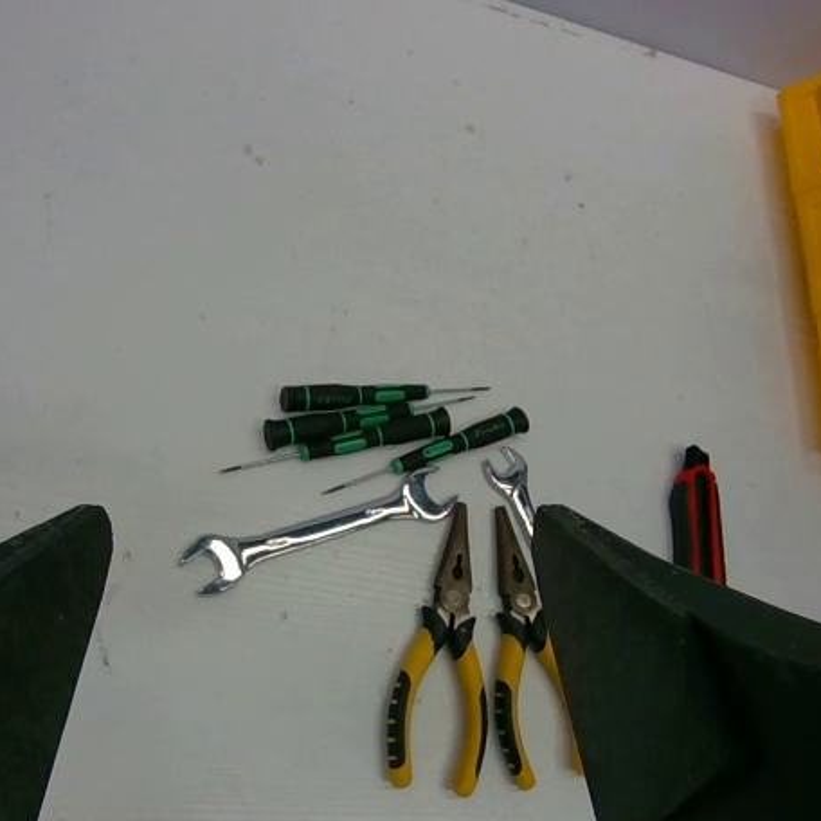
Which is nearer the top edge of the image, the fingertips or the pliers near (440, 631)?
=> The fingertips.
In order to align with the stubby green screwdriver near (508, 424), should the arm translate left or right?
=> Right.
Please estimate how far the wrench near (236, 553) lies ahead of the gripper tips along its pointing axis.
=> 11.8 centimeters.
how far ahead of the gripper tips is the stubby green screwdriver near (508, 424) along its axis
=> 21.6 centimeters.
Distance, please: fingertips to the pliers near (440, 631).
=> 27.5 centimeters.
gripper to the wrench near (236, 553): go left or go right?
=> Left.
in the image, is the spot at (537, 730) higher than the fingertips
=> No.
